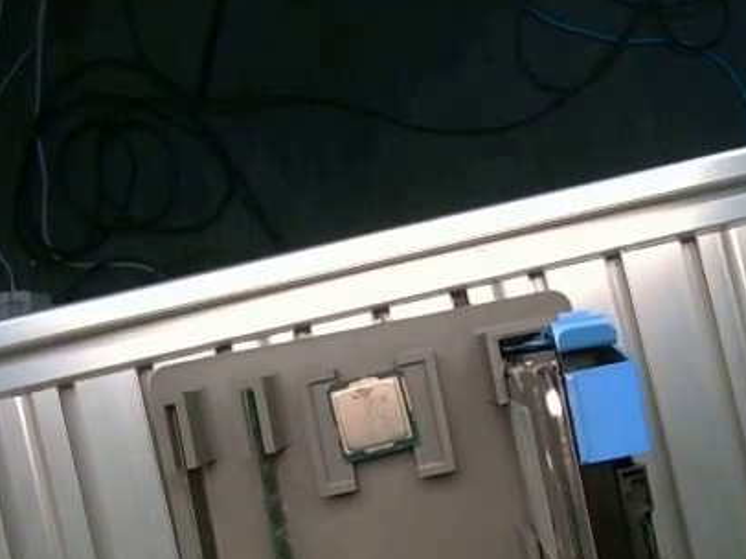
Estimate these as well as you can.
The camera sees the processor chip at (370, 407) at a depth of 13.4 inches.
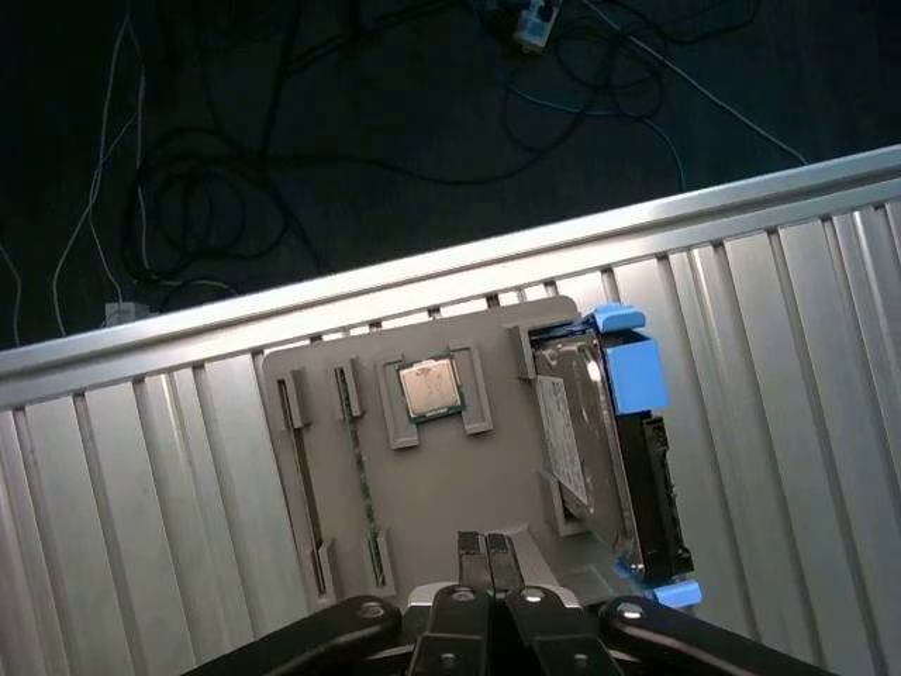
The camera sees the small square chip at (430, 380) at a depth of 13.7 inches.
